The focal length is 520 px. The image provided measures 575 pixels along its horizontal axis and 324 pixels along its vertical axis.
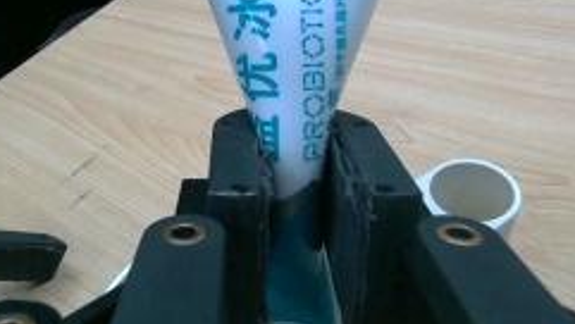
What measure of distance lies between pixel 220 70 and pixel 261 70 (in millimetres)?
289

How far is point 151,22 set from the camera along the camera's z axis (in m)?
0.429

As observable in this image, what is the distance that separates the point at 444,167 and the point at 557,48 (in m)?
0.234

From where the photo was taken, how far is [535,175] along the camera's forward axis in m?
0.260

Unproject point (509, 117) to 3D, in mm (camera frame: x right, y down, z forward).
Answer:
(119, -25, 290)

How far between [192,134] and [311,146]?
238 mm

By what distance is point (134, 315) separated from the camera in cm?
5.6

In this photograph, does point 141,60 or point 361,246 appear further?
point 141,60

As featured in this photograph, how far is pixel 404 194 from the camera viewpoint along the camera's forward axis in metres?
0.077

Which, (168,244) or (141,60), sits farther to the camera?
(141,60)

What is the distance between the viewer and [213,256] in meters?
0.067

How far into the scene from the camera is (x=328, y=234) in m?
0.096

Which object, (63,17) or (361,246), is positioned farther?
(63,17)

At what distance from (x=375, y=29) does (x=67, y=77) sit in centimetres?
23.6

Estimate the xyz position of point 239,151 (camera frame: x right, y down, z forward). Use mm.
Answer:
(-8, -2, 87)

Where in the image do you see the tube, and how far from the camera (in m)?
(289,13), 0.076 m

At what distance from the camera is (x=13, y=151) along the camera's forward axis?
0.331 m

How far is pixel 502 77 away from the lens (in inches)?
12.35
